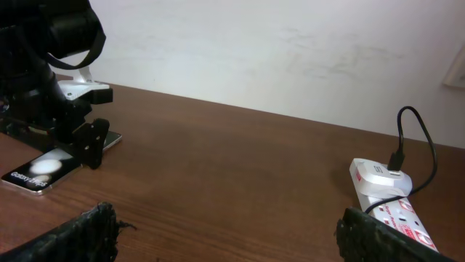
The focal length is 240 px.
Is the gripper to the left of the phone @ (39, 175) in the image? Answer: No
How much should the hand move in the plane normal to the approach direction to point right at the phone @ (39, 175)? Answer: 27.8 cm to the left / 12.8 cm down
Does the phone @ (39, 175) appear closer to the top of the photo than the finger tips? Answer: Yes
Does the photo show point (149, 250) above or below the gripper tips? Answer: Below
